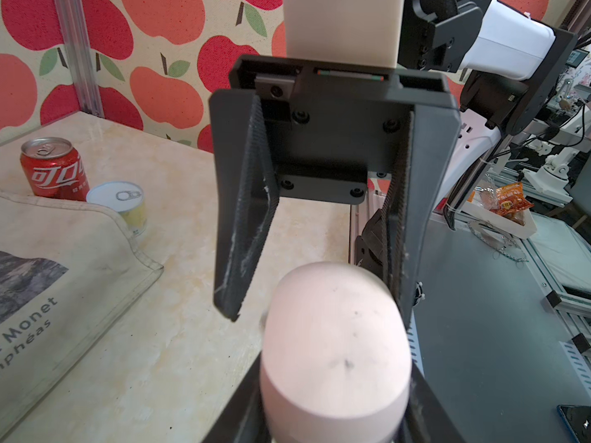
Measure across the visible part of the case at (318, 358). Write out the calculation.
Physical span ≈ 3.9 cm
Edge pixels: (261, 358), (411, 358)
Span in the image = 411 - 261 = 150 px
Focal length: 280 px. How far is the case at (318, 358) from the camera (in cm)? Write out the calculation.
Distance = focal length × physical span / span in the image = 280 × 3.9 / 150 = 7.3 cm
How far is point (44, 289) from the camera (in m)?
0.309
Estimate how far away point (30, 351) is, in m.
0.291
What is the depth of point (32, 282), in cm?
30.9
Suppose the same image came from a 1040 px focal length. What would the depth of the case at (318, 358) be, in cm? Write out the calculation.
Distance = focal length × physical span / span in the image = 1040 × 3.9 / 150 = 27.0 cm
